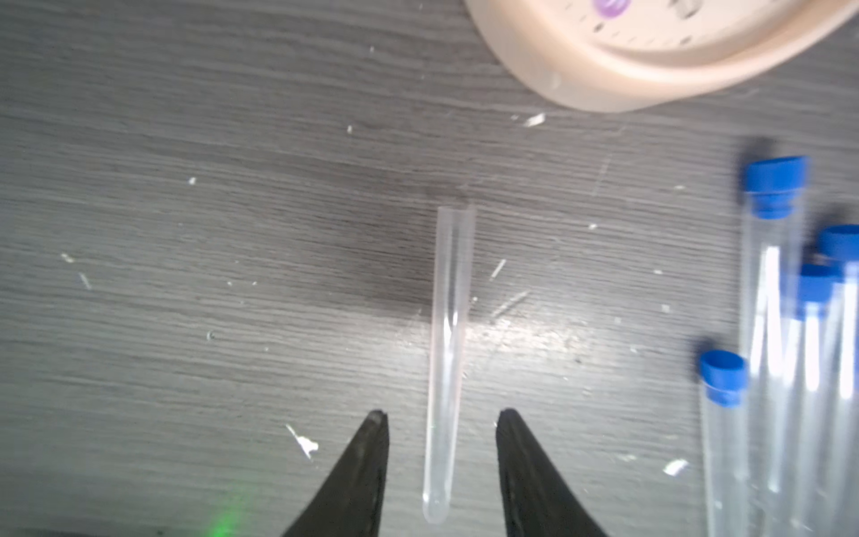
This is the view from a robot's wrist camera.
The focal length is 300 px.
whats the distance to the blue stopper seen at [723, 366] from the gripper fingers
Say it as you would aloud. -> Thirteen centimetres
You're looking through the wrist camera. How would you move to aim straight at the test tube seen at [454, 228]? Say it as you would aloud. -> Right by one centimetre / up by four centimetres
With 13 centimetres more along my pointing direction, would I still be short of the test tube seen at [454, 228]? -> No
